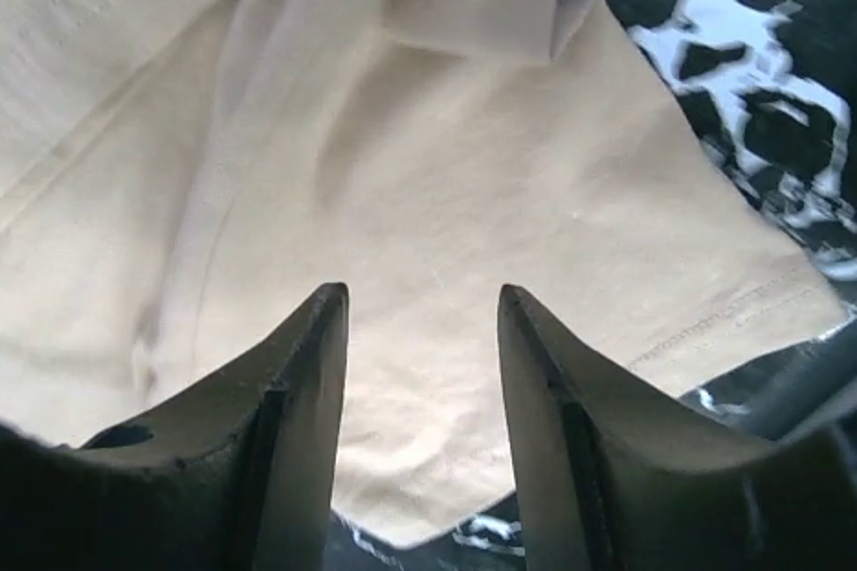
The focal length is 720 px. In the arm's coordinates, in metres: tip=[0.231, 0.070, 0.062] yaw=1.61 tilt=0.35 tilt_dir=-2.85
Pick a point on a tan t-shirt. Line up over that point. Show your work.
Tan t-shirt: at (211, 39)
Going straight down, the gripper lands at: (441, 179)
Offset right in the picture ≈ -0.057 m
Offset up in the picture ≈ 0.039 m
Picture right, in the arm's axes = (cos(yaw), sin(yaw)) = (cos(1.61), sin(1.61)) = (-0.039, 0.999)
Picture up, in the arm's axes = (-sin(yaw), cos(yaw)) = (-0.999, -0.039)
Move = offset right × picture right + offset up × picture up = -0.057 × (-0.039, 0.999) + 0.039 × (-0.999, -0.039) = (-0.037, -0.058) m
Goal = tip + move = (0.231, 0.070) + (-0.037, -0.058) = (0.194, 0.012) m
Distance to move = √((-0.037)² + (-0.058)²) = 0.069 m
Lined up to begin with (within 0.02 m)? 0.069 ≥ 0.02, so no
